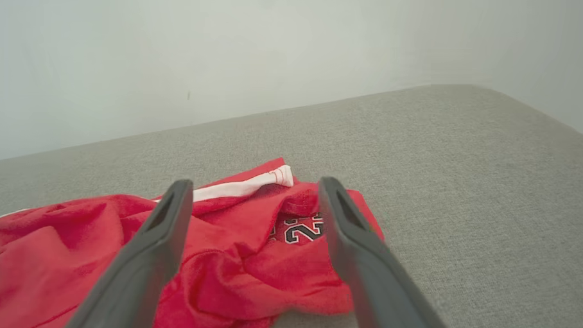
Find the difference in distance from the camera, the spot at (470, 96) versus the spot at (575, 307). roughly 10.4 inches
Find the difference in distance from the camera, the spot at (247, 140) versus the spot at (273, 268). roughly 8.0 inches
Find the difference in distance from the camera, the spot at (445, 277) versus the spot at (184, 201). roughly 4.3 inches
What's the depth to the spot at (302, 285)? roughly 7.2 inches
